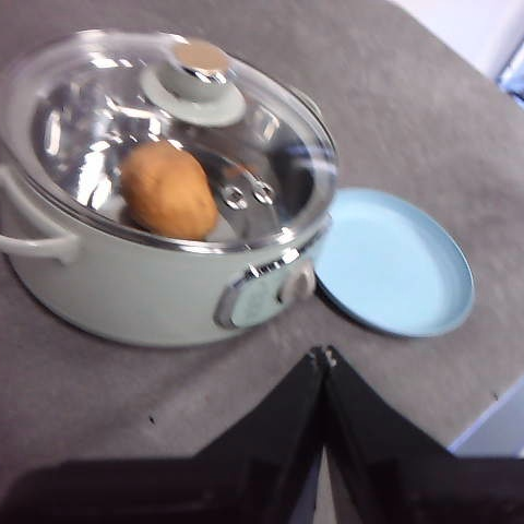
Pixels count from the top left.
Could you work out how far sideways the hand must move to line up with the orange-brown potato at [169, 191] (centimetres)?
11.4 left
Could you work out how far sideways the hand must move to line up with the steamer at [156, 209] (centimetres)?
12.4 left
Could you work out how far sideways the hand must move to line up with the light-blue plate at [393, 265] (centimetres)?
7.9 right
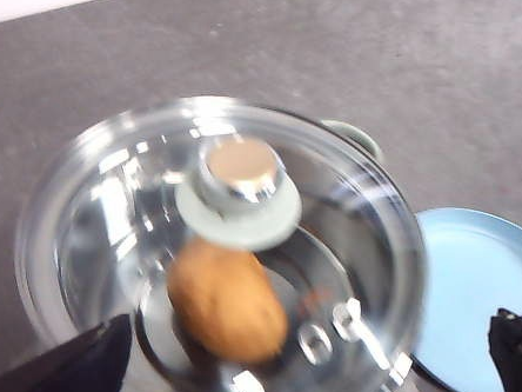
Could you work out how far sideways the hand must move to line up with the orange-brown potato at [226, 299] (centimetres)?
5.6 left
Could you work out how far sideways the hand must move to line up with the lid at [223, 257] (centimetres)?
6.0 left
